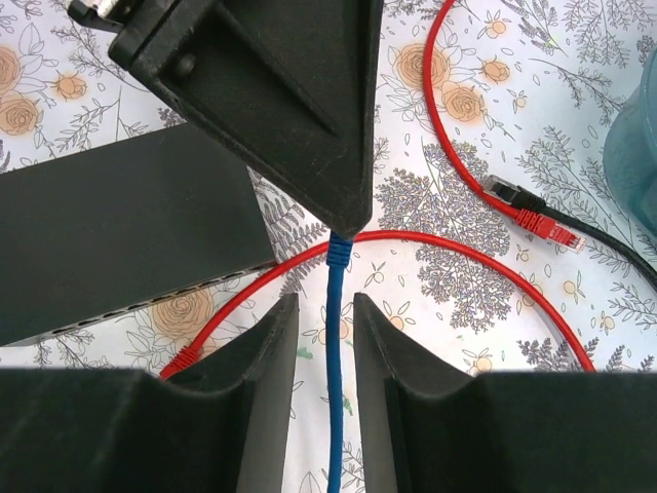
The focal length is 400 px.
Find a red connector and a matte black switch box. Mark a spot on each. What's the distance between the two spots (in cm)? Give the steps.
Red connector: pixel (546, 228), depth ≈ 25.3 cm
Matte black switch box: pixel (113, 228), depth ≈ 23.3 cm
Offset in the image plane ≈ 26.3 cm
Depth offset = 25.3 - 23.3 = 2.0 cm
Straight-line distance = √(offset in the image plane² + depth offset²) = √(26.3² + 2.0²) = 26.4 cm
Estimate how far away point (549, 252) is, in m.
0.271
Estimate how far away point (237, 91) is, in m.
0.105
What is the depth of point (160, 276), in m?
0.229
